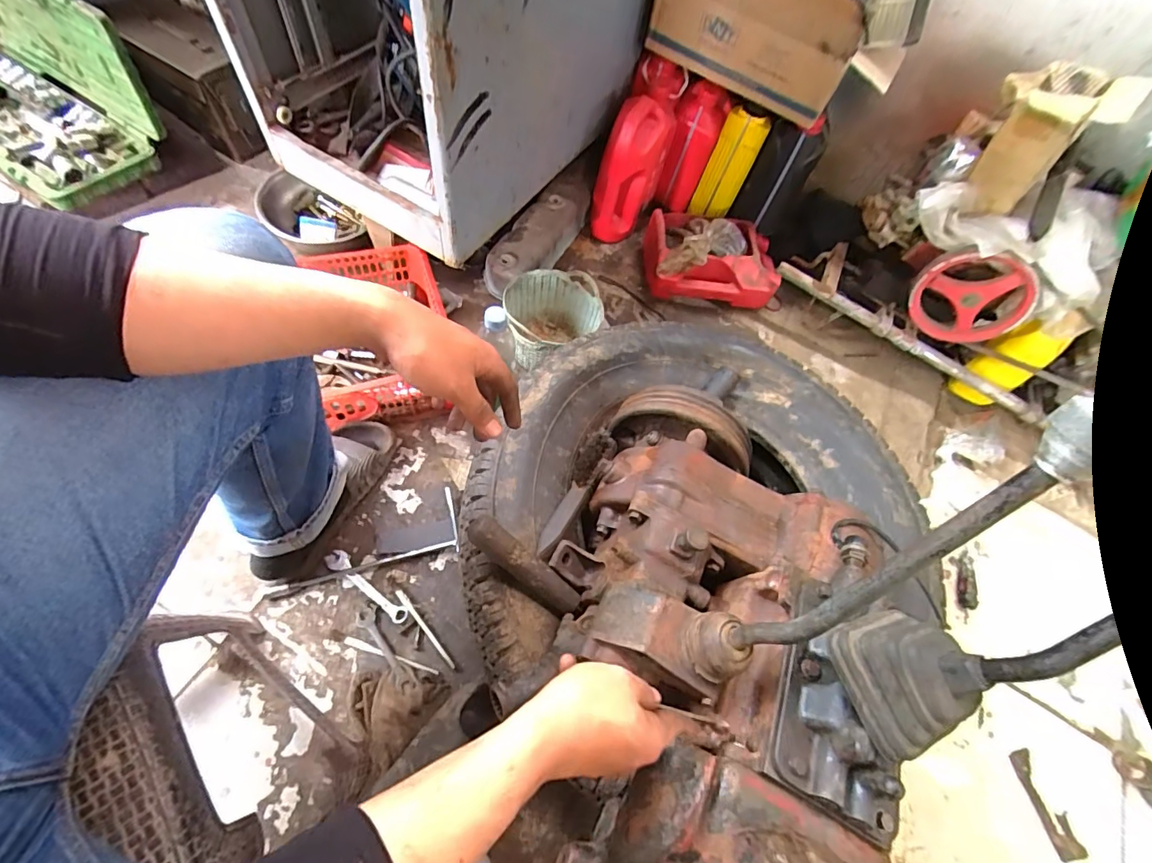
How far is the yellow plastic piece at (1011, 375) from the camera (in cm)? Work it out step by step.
Edges: (948, 388), (1073, 338)
Actual size parallel to the image plane ≈ 26.7 cm
Size in pixels = √((1073 - 948)² + (388 - 338)²) = 135 px
Focal length ≈ 490 px
Distance = focal length · actual size / size in pixels = 490 · 26.7 / 135 = 96.9 cm
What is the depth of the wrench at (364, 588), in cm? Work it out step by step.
Edges: (329, 553), (408, 619)
Actual size parallel to the image plane ≈ 16.0 cm
Size in pixels = √((408 - 329)² + (619 - 553)²) = 103 px
Distance = focal length · actual size / size in pixels = 490 · 16.0 / 103 = 76.1 cm
